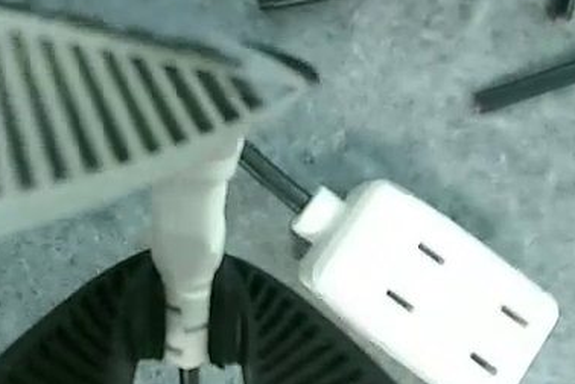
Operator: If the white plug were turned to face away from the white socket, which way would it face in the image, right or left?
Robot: Left
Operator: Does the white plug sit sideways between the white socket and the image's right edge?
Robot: No
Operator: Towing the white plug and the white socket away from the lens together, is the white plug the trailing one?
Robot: Yes
